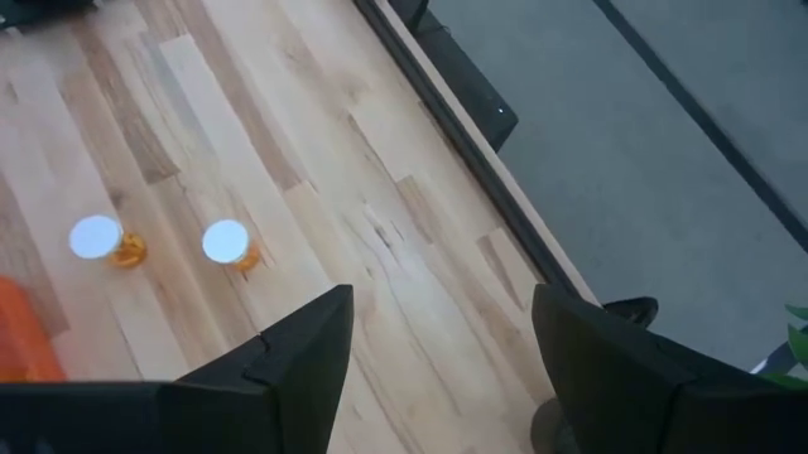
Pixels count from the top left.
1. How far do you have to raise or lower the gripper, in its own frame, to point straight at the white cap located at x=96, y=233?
down by 9.0 cm
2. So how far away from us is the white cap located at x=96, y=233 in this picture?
approximately 40.2 cm
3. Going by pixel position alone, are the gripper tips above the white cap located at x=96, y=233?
no
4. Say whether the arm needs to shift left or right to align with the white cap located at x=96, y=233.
left
